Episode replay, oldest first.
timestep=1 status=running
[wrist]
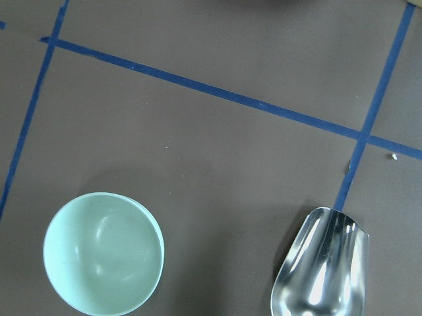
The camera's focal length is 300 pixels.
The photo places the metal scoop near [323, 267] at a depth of 333 millimetres.
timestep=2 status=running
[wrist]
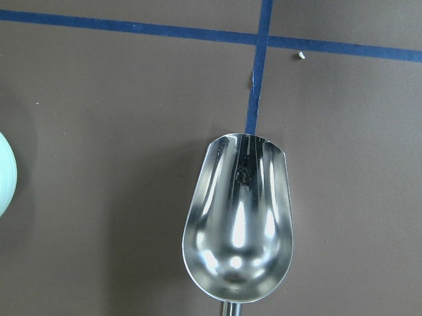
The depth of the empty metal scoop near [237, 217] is 280 millimetres.
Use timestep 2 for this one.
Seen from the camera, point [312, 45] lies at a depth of 284 millimetres.
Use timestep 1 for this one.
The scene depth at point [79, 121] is 386 millimetres.
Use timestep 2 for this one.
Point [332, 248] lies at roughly 300 millimetres from the camera.
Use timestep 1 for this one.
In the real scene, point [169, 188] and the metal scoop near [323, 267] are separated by 196 millimetres, point to point.
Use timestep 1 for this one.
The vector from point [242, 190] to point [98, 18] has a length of 279 millimetres.
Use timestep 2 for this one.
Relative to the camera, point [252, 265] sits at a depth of 278 millimetres.
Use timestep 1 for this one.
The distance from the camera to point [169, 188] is 374 millimetres.
